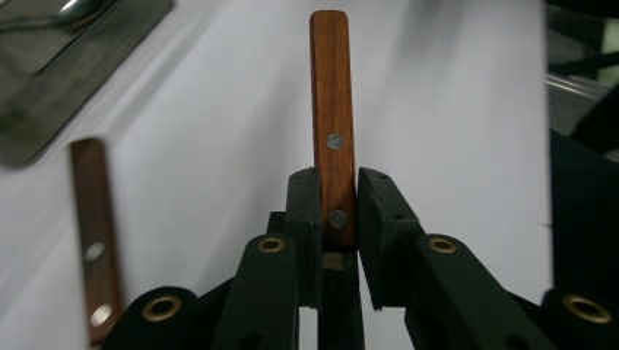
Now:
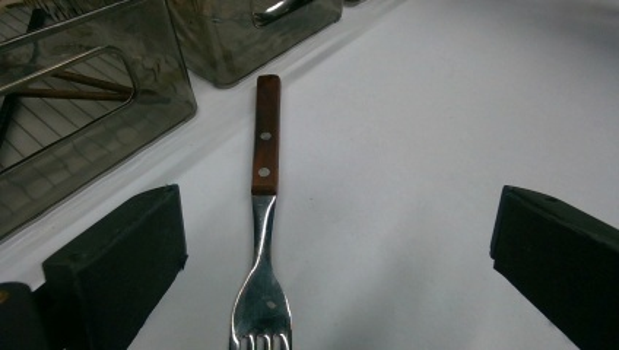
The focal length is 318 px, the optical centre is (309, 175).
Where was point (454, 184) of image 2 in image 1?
hidden
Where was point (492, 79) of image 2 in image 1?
[370, 69]
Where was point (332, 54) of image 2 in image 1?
[173, 70]
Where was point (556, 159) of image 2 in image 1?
[442, 169]
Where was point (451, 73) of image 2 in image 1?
hidden
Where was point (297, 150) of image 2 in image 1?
[149, 247]
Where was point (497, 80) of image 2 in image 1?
[375, 70]
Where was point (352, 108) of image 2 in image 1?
[211, 156]
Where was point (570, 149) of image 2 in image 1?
[453, 152]
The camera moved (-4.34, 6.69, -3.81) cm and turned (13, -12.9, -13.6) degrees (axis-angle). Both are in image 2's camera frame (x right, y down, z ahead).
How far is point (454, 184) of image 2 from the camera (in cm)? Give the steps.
In image 1: hidden, so can't triangulate
Estimated depth ≈ 17.7 cm
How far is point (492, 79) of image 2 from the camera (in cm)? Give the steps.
In image 1: (370, 69)
Lens distortion: small
Without the rotation = (370, 69) rotated by (-13, 12.9, 13.6) degrees = (460, 166)
Parallax in y = 166 - 79 = 87 px
Pixels from centre = 166 - 175 = -9 px
Depth = (focal length * move down - pixels from centre * move ahead) / parallax = (318 * 6.69 - (-9) * (-3.81)) / 87 = (2127.42 - 34.29) / 87 = 2093.13 / 87 = 24.1 cm
